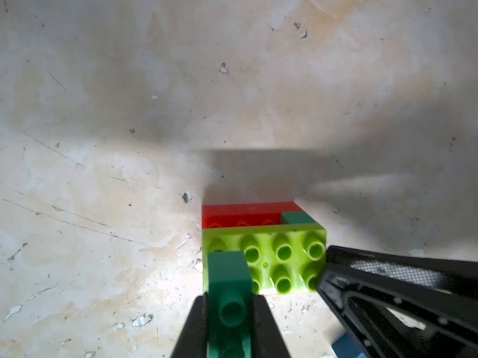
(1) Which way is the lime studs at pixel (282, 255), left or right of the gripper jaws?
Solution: right
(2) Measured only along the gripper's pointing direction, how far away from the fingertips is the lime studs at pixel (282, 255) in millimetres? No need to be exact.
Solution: 35 mm
